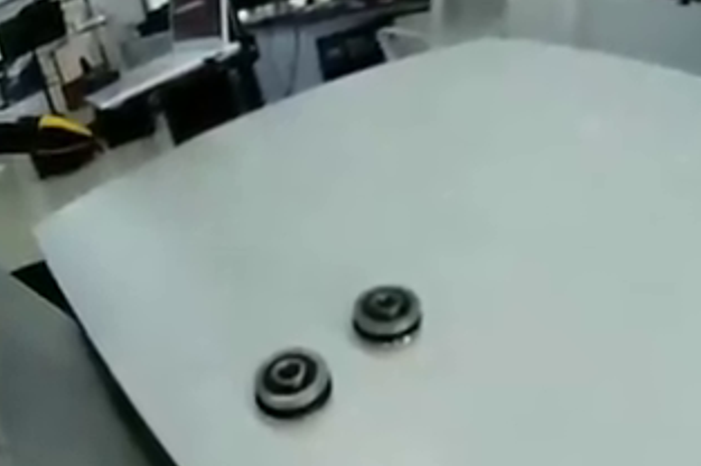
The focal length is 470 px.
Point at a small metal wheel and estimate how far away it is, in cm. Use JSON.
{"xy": [292, 379], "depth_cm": 25.3}
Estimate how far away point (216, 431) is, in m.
0.258
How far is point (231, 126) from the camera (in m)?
0.719
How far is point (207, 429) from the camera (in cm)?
26.0
